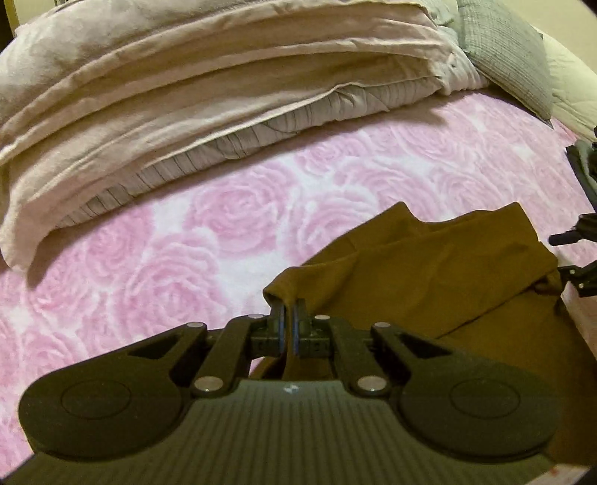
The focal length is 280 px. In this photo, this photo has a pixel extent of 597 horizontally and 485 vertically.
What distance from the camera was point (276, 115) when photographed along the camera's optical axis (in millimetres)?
324

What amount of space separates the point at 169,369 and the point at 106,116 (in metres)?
0.295

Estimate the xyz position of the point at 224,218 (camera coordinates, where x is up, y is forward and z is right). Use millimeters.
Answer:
(26, 320, -80)

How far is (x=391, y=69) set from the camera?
14.67 inches

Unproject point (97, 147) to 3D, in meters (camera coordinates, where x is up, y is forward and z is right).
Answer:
(0.103, 0.241, -0.215)

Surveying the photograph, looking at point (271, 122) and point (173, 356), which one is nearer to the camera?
point (173, 356)

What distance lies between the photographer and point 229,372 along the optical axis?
6.6cm

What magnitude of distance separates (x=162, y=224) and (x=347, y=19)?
1.131 ft

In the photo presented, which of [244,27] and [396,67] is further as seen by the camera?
[396,67]

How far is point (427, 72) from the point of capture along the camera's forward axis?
0.400m

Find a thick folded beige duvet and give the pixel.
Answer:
(186,93)

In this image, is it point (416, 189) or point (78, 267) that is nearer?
point (78, 267)

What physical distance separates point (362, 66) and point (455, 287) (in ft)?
1.075

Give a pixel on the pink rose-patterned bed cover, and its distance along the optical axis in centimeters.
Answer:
[186,242], 30.1 centimeters

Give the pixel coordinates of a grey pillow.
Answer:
(511, 56)

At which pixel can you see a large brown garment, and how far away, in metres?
(447, 279), 0.269 metres

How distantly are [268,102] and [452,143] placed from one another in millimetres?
334

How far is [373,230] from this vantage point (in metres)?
0.305

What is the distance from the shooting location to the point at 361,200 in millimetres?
342

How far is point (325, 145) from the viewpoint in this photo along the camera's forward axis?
0.392 metres

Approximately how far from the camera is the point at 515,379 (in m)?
0.051
